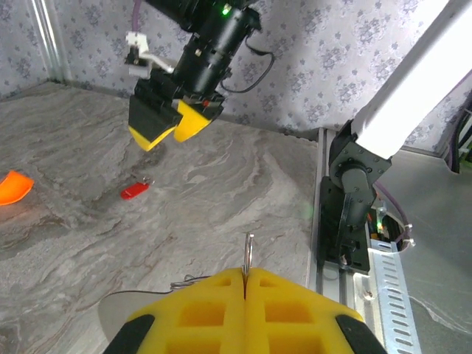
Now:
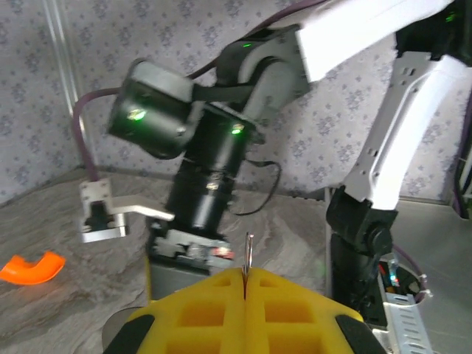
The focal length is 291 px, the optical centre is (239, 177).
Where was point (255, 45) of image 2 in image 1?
moved
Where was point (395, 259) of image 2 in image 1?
[384, 207]
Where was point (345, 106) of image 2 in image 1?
[357, 37]
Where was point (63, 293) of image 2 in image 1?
[32, 216]
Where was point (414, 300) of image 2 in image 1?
[396, 248]
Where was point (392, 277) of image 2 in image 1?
[378, 224]
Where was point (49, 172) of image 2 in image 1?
[14, 82]
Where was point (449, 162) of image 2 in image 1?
[453, 113]
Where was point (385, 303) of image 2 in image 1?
[369, 249]
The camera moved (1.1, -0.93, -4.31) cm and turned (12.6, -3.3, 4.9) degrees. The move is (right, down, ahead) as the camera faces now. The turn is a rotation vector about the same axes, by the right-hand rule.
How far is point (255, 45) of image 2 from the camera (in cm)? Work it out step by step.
In image 1: it moved, so can't triangulate
Depth by eye ≈ 23.6 cm
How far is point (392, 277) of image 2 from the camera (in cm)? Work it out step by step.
In image 1: (378, 224)
Lens distortion: small
Without the rotation = (378, 224) rotated by (-12.6, 3.3, -4.9) degrees = (415, 281)
Shift in x = 415 - 392 = 23 px
Pixels from centre = 415 - 239 = 176 px
Depth = (focal length · move right - pixels from centre · move ahead) / shift = (291 · 1.1 - 176 · (-4.31)) / 23 = (320.1 - (-758.56)) / 23 = 1078.66 / 23 = 46.9 cm
